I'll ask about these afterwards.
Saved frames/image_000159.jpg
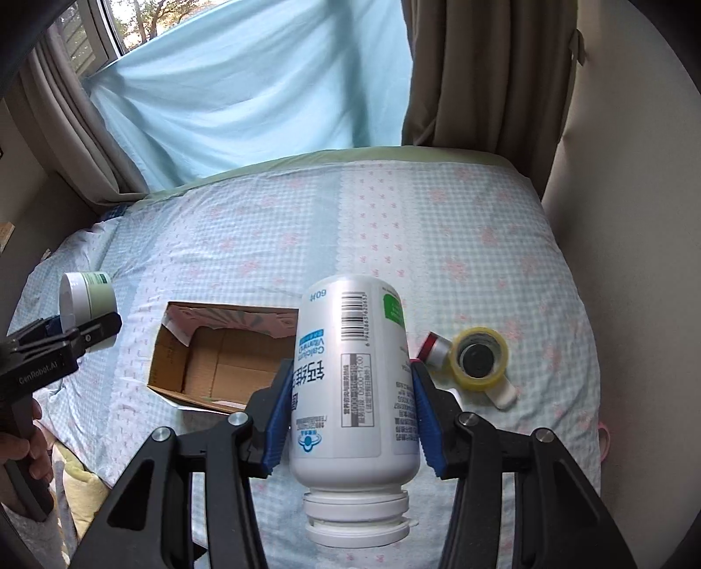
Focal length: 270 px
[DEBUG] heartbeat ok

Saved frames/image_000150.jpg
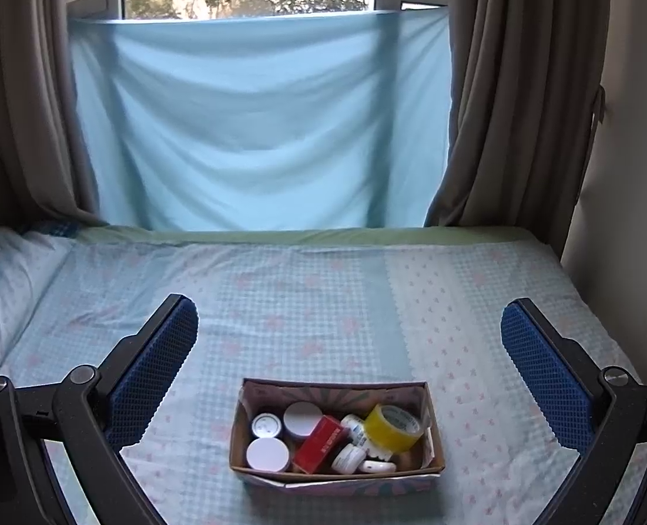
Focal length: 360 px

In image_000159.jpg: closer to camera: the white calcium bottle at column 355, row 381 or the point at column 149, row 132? The white calcium bottle at column 355, row 381 is closest.
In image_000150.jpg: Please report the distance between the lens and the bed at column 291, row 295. It's 86.4 cm away.
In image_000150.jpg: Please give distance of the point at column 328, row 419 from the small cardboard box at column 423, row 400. Somewhere around 16.2 cm.
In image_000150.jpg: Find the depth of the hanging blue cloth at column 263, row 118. 103.9 cm or so.
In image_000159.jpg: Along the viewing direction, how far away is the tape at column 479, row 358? It's 36.4 cm away.
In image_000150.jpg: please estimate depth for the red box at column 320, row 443 Estimated at 53.2 cm.
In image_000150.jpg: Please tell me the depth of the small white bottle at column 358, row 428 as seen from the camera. Close to 56.3 cm.
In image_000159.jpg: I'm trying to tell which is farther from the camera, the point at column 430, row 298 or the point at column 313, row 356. I'd go with the point at column 430, row 298.
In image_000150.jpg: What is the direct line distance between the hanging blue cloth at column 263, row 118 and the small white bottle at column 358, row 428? Roughly 89.4 cm.
